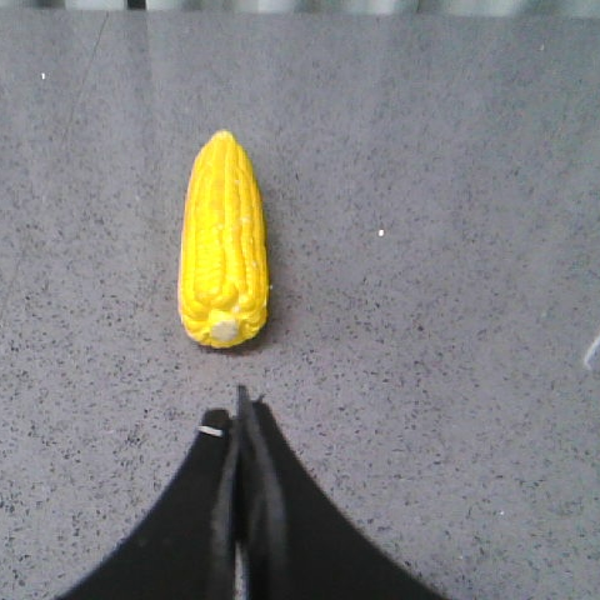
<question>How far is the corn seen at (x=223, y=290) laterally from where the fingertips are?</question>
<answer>0.7 centimetres to the left</answer>
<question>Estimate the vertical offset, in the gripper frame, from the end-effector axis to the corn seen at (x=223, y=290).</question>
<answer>3.7 centimetres down</answer>
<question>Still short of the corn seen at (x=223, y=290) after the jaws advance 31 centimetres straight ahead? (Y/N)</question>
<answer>N</answer>
